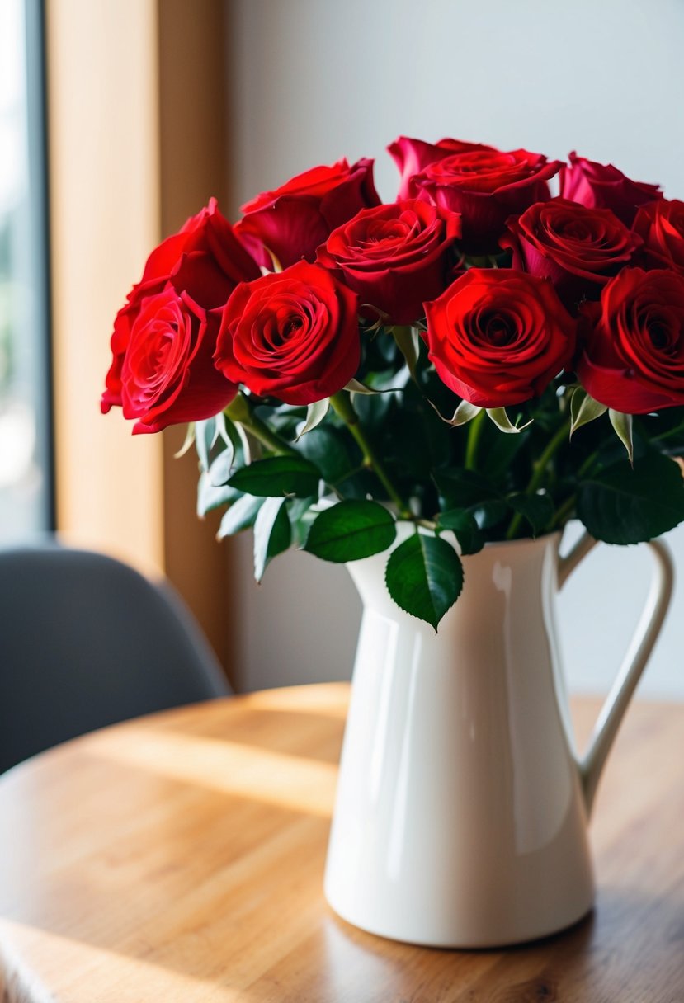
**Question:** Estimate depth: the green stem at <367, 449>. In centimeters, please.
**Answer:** 84.2 cm

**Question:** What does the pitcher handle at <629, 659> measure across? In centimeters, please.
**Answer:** 6.3 cm

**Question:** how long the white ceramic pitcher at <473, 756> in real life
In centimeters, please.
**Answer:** 21.7 cm

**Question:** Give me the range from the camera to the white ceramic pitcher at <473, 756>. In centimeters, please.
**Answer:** 85.4 cm

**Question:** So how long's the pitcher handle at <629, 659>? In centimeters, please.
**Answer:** 15.7 cm

